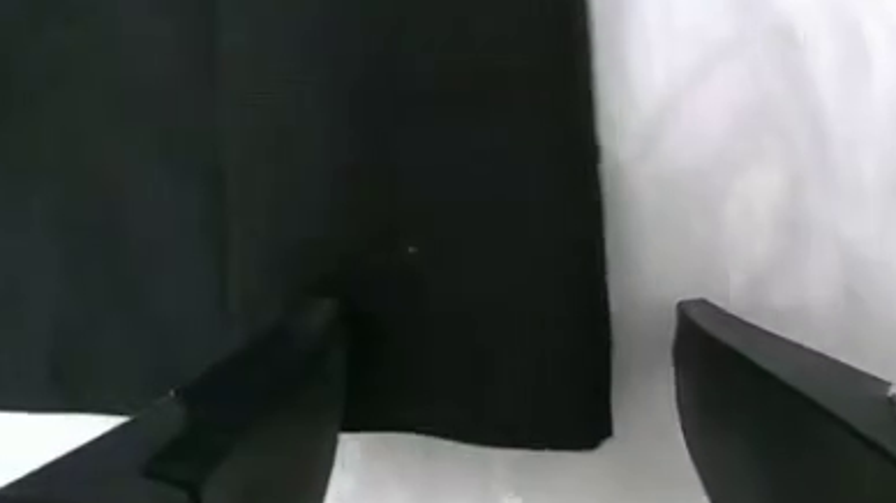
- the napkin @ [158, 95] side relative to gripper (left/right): left
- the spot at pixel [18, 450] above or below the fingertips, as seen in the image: below
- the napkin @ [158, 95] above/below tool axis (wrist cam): up 3 cm
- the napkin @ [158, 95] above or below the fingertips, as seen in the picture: above
